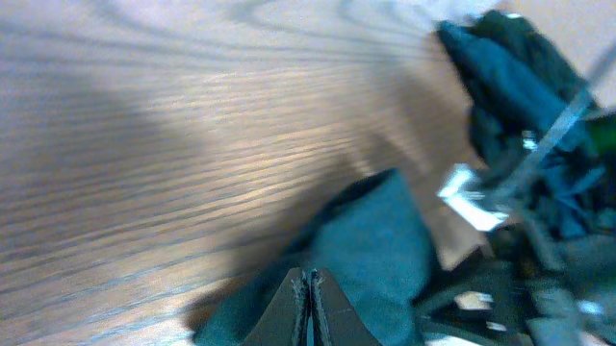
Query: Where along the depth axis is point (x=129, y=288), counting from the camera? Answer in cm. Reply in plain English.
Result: In camera coordinates, point (x=129, y=288) has a depth of 17.1 centimetres.
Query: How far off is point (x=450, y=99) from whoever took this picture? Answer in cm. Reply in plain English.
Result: Point (x=450, y=99) has a depth from the camera of 42.5 centimetres.
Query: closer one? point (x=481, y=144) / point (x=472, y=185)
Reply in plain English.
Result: Of point (x=472, y=185) and point (x=481, y=144), the one nearer the lens is point (x=472, y=185).
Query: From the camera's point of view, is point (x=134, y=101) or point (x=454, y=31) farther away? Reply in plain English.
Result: Of point (x=454, y=31) and point (x=134, y=101), the one with the larger depth is point (x=454, y=31).
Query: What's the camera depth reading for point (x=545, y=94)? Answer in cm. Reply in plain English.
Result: Judging by eye, point (x=545, y=94) is 39.0 centimetres from the camera.
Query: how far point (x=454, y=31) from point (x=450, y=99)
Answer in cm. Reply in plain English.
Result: distance from point (x=454, y=31) to point (x=450, y=99) is roughly 11.6 centimetres
